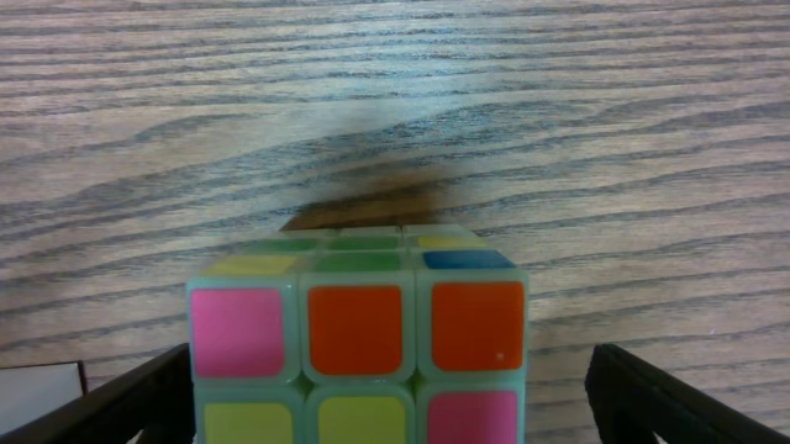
The multicoloured puzzle cube closer than 2.6 cm to the fingertips?
no
